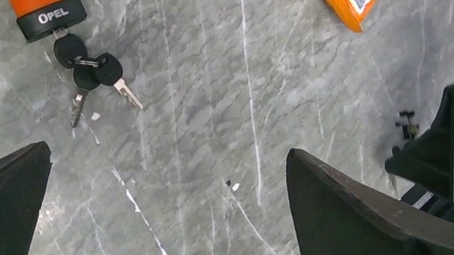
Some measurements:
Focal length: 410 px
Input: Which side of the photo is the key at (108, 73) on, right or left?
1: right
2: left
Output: 2
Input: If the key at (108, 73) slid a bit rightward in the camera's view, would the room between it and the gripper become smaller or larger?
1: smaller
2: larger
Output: 1
